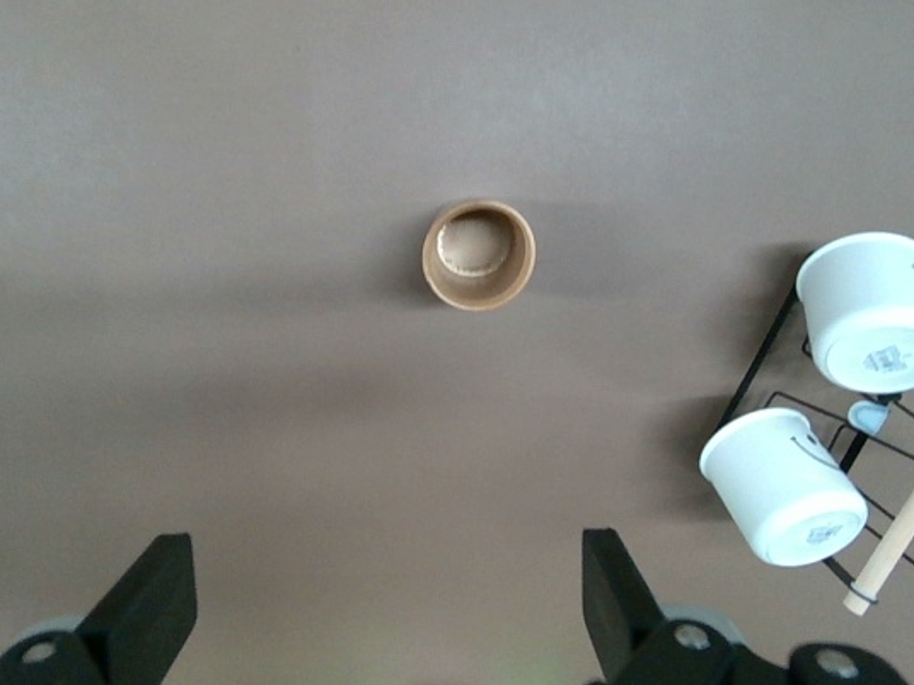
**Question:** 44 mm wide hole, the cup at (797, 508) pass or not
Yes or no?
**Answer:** no

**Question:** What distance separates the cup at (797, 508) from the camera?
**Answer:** Maybe 466 mm.

